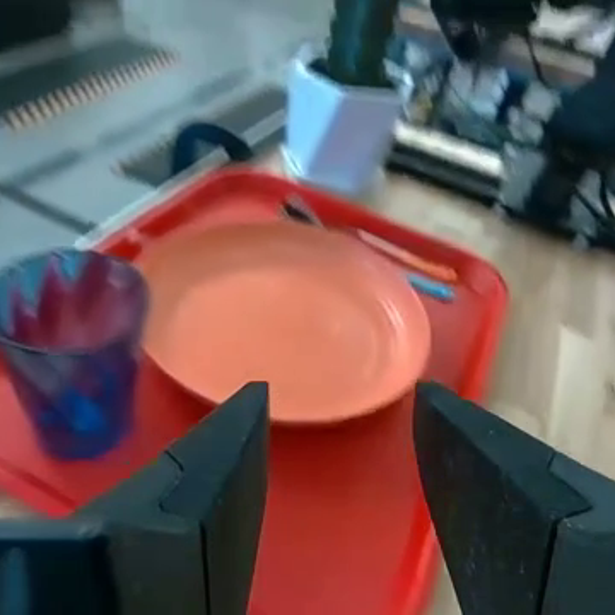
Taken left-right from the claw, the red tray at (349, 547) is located 21 mm right.
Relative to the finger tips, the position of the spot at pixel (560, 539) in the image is lower.
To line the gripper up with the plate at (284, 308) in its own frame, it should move 24 mm left and 112 mm down.
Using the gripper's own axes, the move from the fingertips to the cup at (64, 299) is 158 mm left, 55 mm down and 232 mm forward.
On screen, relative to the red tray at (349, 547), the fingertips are higher.
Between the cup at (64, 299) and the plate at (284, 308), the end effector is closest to the cup.
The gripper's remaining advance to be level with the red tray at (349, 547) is 181 mm.
